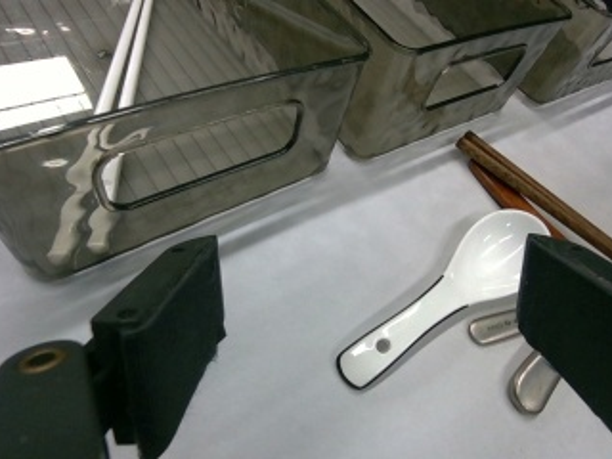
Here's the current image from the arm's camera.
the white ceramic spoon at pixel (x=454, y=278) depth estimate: 19.9 centimeters.
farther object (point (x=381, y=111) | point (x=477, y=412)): Point (x=381, y=111).
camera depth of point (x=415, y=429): 16.8 centimeters.
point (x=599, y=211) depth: 26.6 centimeters.
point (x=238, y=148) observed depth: 23.2 centimeters.
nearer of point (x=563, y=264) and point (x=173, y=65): Point (x=563, y=264).
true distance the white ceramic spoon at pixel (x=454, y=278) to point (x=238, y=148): 13.4 centimeters.
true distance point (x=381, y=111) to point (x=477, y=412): 15.1 centimeters.
